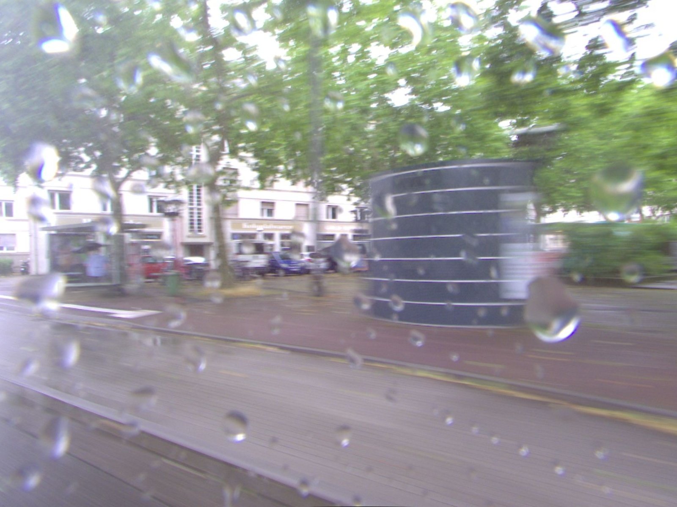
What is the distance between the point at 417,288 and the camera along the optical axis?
713cm

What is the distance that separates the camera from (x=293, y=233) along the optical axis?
44831 millimetres

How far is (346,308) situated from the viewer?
1026 centimetres

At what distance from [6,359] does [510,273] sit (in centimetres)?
821

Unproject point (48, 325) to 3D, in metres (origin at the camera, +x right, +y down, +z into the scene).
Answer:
(-7.14, 1.71, 10.59)

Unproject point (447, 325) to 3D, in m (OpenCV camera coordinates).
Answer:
(1.82, 1.16, 6.86)

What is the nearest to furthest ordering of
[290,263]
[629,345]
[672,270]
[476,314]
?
[629,345]
[476,314]
[672,270]
[290,263]

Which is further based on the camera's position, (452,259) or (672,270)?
(672,270)

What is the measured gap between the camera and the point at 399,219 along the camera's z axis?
7.40 metres

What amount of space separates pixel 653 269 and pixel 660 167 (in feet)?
11.2

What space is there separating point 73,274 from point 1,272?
2324 cm

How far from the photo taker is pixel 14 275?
32856 millimetres

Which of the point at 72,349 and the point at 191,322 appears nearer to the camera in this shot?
the point at 72,349

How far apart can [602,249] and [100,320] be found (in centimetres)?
1496

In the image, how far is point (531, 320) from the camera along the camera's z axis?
268 inches

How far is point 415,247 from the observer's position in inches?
282

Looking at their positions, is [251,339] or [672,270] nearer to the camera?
[251,339]

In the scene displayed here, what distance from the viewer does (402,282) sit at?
7.34 meters

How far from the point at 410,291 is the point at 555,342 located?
2403mm

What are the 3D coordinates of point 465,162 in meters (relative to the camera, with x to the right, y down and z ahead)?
(2.10, -1.45, 6.78)

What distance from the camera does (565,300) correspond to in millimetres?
10465

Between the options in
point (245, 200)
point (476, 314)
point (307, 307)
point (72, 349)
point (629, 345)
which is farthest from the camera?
point (245, 200)

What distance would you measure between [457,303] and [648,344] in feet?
8.81
